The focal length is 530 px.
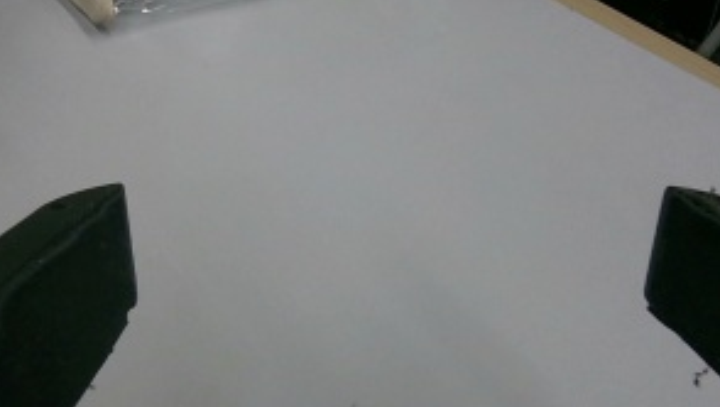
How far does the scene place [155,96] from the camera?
0.873 ft

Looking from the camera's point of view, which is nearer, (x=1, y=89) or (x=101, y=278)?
(x=101, y=278)

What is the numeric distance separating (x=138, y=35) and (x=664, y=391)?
1.017 feet

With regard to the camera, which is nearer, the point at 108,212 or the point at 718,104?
the point at 108,212

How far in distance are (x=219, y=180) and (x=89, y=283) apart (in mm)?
169

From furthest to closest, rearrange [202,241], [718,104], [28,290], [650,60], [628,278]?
[650,60] → [718,104] → [628,278] → [202,241] → [28,290]

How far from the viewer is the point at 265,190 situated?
23.9 cm

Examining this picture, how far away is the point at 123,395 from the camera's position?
170 mm

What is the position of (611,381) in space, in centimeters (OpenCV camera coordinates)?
(9.6, 6.8, 20.9)

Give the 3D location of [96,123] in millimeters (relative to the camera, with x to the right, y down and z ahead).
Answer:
(-125, -38, 246)

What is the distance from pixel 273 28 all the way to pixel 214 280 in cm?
18.8

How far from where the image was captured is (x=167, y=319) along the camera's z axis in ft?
0.624

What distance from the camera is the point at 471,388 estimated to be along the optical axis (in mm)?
196

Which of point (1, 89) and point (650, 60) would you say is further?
point (650, 60)

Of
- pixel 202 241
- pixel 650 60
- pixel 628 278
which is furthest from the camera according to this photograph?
pixel 650 60

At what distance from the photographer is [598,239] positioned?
0.259 m

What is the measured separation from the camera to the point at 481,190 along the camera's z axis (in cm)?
26.6

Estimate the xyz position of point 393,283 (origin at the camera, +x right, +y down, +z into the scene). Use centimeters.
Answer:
(1.3, 3.2, 22.0)

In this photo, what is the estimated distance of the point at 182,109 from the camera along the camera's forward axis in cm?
26.4

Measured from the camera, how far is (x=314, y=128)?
27.3 centimetres

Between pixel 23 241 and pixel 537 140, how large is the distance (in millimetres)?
279

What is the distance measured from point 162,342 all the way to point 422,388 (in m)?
0.092

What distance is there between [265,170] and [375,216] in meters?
0.056
